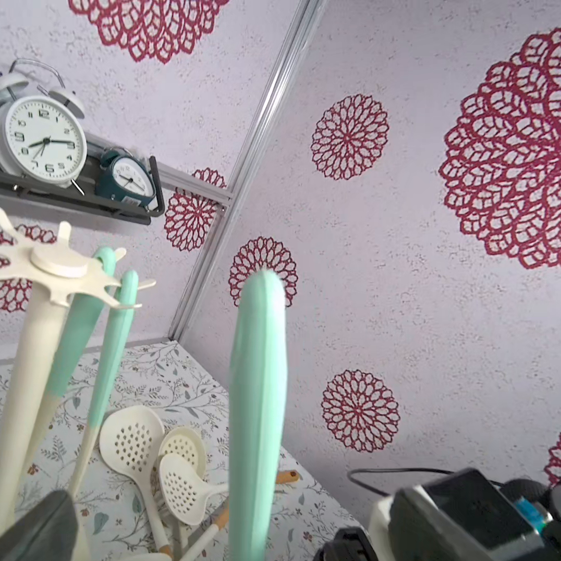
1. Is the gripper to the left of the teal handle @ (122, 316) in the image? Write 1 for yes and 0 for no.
0
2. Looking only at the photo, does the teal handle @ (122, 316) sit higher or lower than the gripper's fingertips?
higher
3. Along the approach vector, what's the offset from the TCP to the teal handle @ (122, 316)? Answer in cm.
11.0
